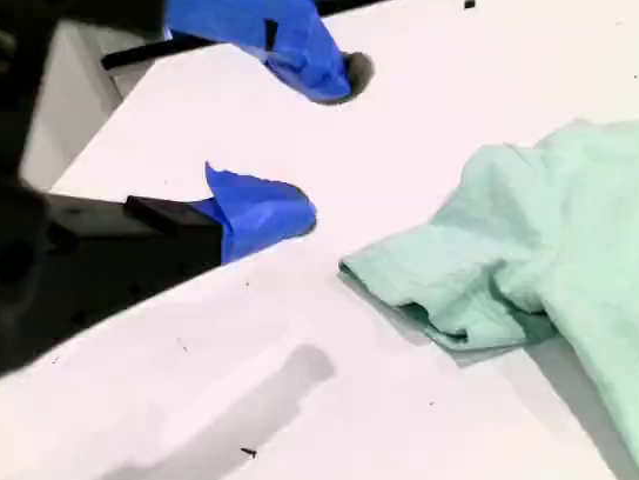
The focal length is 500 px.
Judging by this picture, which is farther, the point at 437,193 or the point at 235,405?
the point at 437,193

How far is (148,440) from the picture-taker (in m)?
0.144

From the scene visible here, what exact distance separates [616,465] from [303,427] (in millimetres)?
70

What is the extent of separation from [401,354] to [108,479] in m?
0.080

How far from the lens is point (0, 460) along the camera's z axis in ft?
0.500

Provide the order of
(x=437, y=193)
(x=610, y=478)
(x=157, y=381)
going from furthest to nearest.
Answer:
(x=437, y=193)
(x=157, y=381)
(x=610, y=478)

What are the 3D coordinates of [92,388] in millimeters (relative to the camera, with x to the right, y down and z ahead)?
(-70, 50, 169)

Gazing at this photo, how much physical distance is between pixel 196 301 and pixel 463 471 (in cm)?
12.0

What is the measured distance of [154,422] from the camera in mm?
149

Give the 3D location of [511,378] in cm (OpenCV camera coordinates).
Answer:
(4.9, 3.8, 12.8)

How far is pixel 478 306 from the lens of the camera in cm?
14.4

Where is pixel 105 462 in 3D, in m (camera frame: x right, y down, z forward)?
(-0.054, 0.062, 0.141)

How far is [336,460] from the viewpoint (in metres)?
0.122

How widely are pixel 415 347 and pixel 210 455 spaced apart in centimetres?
6.0

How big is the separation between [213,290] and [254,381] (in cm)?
6.1

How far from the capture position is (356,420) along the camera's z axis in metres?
0.130

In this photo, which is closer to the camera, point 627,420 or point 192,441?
point 627,420

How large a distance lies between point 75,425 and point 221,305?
2.25 inches

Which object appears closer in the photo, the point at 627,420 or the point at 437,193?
the point at 627,420

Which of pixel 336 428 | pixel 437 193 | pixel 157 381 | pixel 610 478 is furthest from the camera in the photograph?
pixel 437 193

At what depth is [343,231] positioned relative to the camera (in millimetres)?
217

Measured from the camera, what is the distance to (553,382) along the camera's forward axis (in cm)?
12.3

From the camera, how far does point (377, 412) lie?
0.426ft
